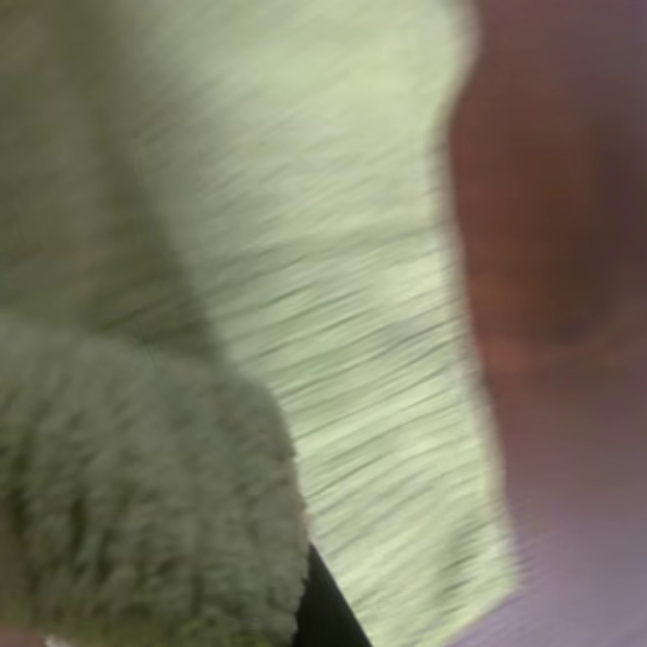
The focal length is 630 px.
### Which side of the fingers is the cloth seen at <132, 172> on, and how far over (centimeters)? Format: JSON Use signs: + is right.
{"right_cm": -3.5}

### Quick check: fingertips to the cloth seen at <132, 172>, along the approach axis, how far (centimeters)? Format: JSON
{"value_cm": 10.0}

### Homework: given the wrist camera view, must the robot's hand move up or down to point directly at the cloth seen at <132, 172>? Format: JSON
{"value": "up"}

